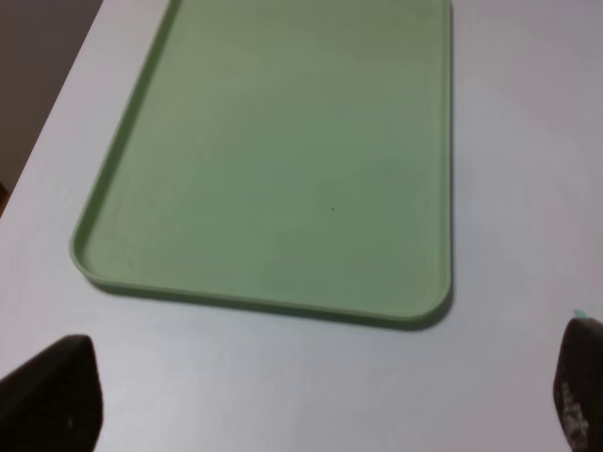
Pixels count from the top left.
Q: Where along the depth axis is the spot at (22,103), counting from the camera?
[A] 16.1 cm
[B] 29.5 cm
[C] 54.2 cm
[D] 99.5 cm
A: [D] 99.5 cm
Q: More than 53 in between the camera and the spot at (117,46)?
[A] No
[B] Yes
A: [A] No
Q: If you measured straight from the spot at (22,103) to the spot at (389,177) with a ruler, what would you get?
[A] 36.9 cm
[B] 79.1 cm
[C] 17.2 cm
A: [B] 79.1 cm
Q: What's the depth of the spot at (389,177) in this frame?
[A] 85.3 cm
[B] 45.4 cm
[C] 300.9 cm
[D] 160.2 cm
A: [B] 45.4 cm
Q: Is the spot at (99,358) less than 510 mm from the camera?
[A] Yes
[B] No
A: [A] Yes
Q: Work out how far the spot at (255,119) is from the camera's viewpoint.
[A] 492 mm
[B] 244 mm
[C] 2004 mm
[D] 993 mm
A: [A] 492 mm
